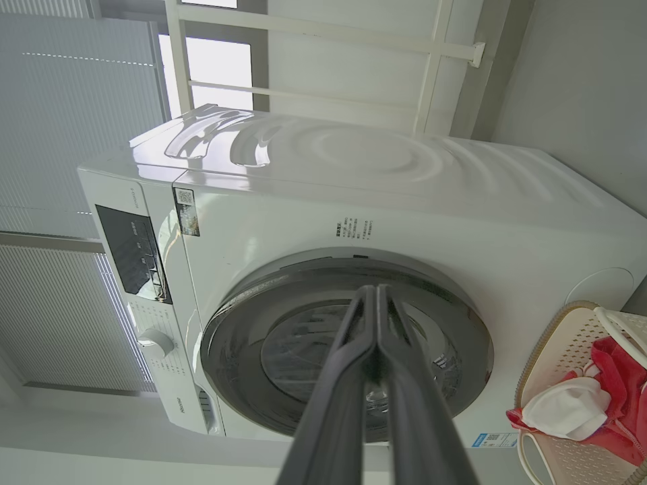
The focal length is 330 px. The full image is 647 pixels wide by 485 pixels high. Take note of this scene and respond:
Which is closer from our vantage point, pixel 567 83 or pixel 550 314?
pixel 550 314

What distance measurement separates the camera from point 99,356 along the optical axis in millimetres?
2337

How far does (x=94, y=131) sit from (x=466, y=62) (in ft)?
4.933

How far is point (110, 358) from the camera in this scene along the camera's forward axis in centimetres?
234.1

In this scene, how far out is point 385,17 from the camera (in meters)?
1.039

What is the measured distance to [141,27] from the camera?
132.0 centimetres

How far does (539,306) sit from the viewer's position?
1.514 feet

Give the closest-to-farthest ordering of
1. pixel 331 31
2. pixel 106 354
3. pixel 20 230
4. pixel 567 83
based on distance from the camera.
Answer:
pixel 567 83, pixel 331 31, pixel 20 230, pixel 106 354

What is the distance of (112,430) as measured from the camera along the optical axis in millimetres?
2273

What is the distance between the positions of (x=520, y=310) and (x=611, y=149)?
38.1 centimetres

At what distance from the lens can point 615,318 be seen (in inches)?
14.38

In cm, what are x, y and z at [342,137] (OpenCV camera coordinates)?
(3.5, -20.0, 62.7)

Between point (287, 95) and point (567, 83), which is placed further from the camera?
point (287, 95)

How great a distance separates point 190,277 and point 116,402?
256.5 centimetres

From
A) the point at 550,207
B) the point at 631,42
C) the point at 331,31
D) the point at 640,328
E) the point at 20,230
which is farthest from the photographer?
the point at 20,230

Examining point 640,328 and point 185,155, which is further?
point 185,155

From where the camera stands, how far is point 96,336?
7.318 feet

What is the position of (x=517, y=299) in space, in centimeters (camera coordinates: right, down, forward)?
(28.8, 8.5, 45.8)

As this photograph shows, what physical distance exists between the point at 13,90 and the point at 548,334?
1906 mm

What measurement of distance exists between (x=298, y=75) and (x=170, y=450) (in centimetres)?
223.5

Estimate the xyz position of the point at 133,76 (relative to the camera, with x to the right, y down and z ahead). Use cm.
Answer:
(-74.5, -65.6, 136.4)

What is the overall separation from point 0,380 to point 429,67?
312.2 centimetres

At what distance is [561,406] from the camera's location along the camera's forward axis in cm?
44.5
